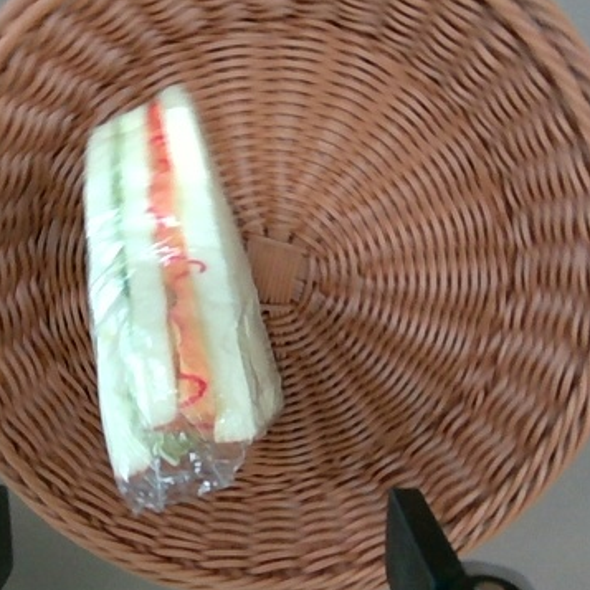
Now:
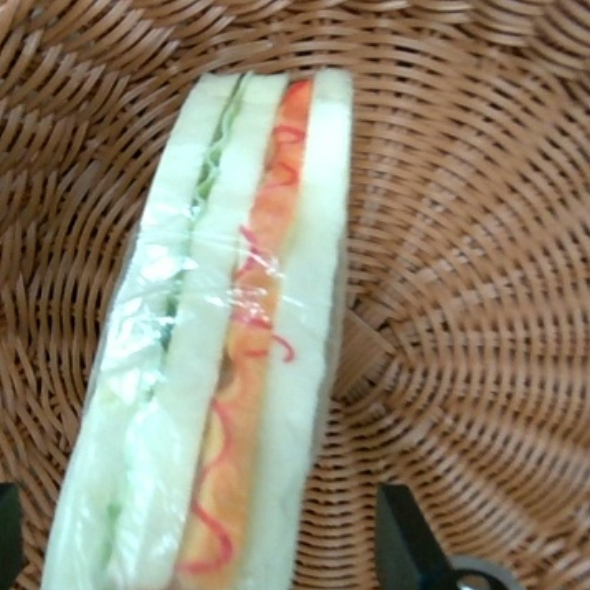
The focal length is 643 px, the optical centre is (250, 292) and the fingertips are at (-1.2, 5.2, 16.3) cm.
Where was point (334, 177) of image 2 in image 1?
[194, 152]
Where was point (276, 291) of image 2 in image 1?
[180, 234]
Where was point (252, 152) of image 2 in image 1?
[138, 162]
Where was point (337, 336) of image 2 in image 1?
[235, 246]
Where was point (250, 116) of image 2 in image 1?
[129, 140]
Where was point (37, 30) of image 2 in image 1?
out of view
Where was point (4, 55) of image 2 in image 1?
out of view
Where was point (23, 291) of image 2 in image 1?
[47, 329]
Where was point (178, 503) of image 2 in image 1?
[163, 372]
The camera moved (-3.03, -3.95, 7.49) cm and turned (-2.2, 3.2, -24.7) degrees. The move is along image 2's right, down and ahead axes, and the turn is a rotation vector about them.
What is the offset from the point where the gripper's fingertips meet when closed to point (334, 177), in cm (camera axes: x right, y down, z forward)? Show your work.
Match in image 1: (194, 152)
Lens distortion: small
Corrected for the turn = (194, 152) rotated by (2.2, -3.2, 24.7) degrees = (228, 108)
Disparity in x = 228 − 334 = -106 px
Pixels from centre = 228 − 250 = -22 px
Depth = (focal length × move right − pixels from centre × move ahead) / disparity = (643 × (-3.03) − (-22) × 7.49) / (-106) = (-1948.29 − (-164.78)) / (-106) = -1783.51 / (-106) = 16.8 cm
Right of the camera = (x − centre x) × depth / focal length = (334 − 250) × 16.8 / 643 = 2.2 cm
Down from the camera = (y − centre y) × depth / focal length = (177 − 292) × 16.8 / 643 = -3.0 cm
From the fingertips = (right, down, depth) − fingertips = (2.2, -3.0, 16.8) − (-1.2, 5.2, 16.3) = (3.4, -8.2, 0.5) cm
Would closing now pinch that exact spot? no
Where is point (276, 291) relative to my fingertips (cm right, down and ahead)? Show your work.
Match in image 1: (180, 234)
Lens distortion: small
Corrected for the turn = (180, 234) rotated by (2.2, -3.2, 24.7) degrees = (180, 177)
Disparity in y = 177 − 291 = -114 px
Pixels from centre = 177 − 292 = -115 px
Depth = (focal length × move down − pixels from centre × move ahead) / disparity = (643 × (-3.95) − (-115) × 7.49) / (-114) = (-2539.85 − (-861.35)) / (-114) = -1678.5 / (-114) = 14.7 cm
Right of the camera = (x − centre x) × depth / focal length = (276 − 250) × 14.7 / 643 = 0.6 cm
Down from the camera = (y − centre y) × depth / focal length = (291 − 292) × 14.7 / 643 = 0.0 cm
From the fingertips = (right, down, depth) − fingertips = (0.6, 0.0, 14.7) − (-1.2, 5.2, 16.3) = (1.8, -5.2, -1.6) cm
Would closing now pinch that exact spot? no
